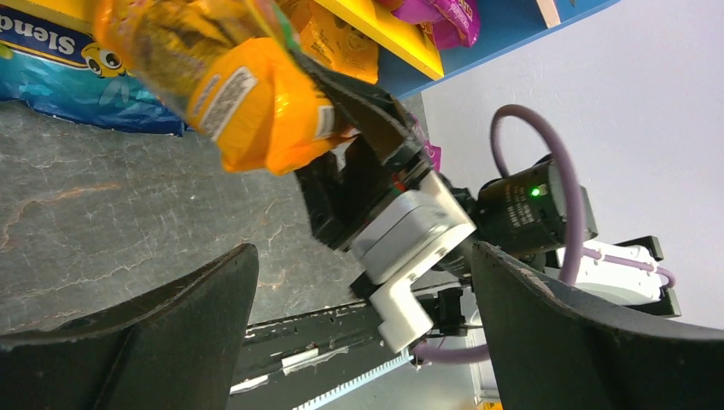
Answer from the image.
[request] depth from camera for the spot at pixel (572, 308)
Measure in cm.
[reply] 8.1
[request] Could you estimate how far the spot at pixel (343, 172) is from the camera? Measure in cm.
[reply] 24.8
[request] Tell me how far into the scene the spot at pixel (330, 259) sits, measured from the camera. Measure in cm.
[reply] 61.7
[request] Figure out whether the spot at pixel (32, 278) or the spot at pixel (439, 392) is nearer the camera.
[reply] spot at pixel (32, 278)
